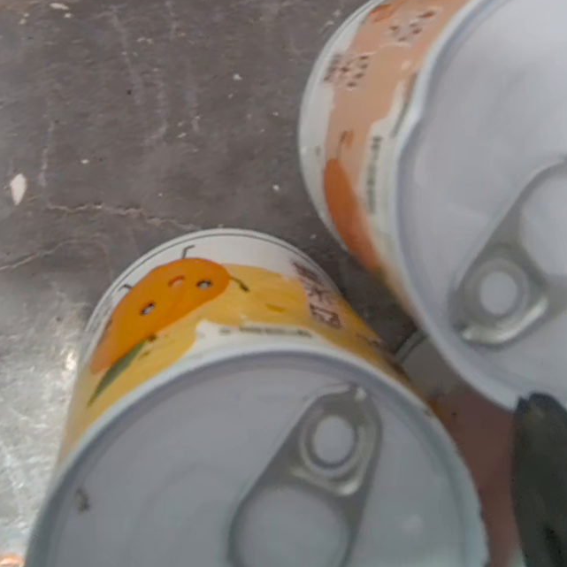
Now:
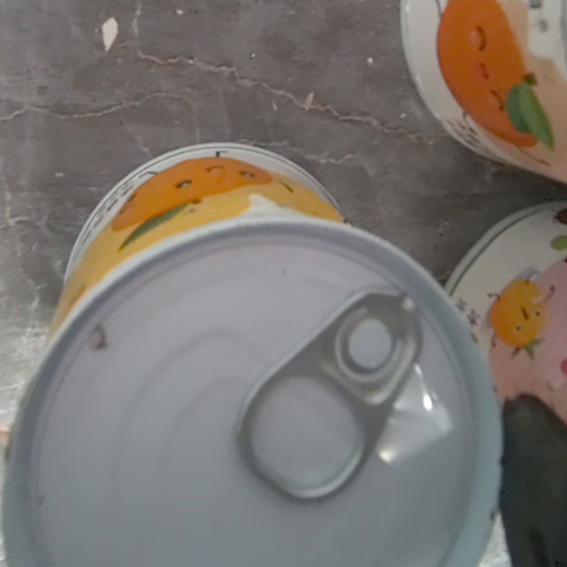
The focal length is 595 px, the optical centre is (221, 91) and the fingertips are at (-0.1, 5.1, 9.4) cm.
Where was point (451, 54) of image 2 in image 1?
[334, 208]
